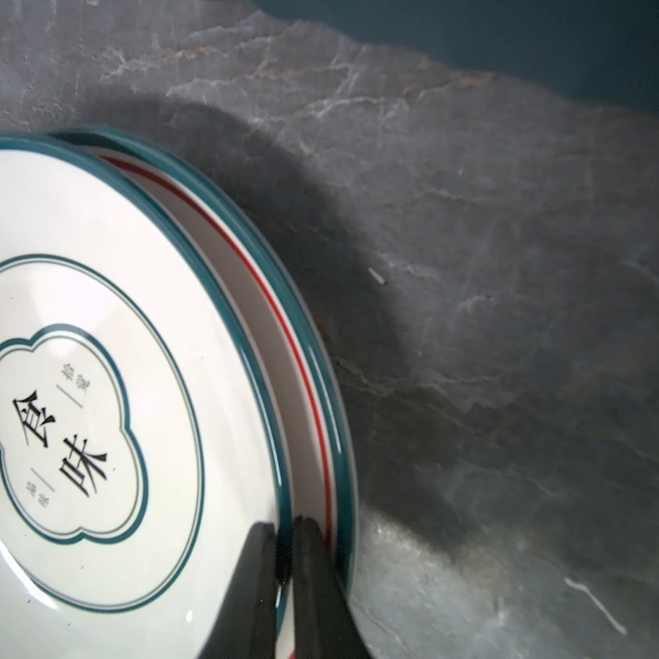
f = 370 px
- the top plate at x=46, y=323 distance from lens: 136 mm
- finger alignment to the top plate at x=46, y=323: left by 85 mm; up by 27 mm
